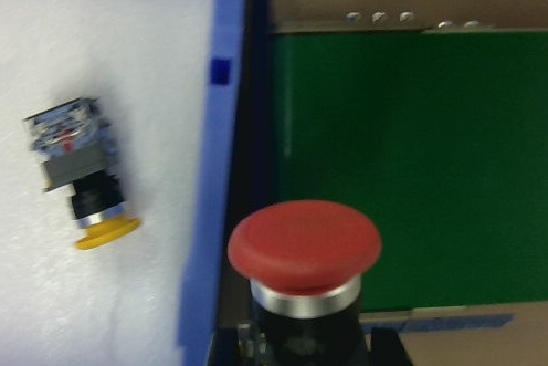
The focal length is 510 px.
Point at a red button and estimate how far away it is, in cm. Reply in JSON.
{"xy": [302, 247], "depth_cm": 13.8}
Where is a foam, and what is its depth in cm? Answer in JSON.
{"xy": [30, 316], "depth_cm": 31.3}
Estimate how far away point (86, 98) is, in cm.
27.6
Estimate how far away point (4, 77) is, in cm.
29.1
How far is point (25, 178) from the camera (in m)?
0.30
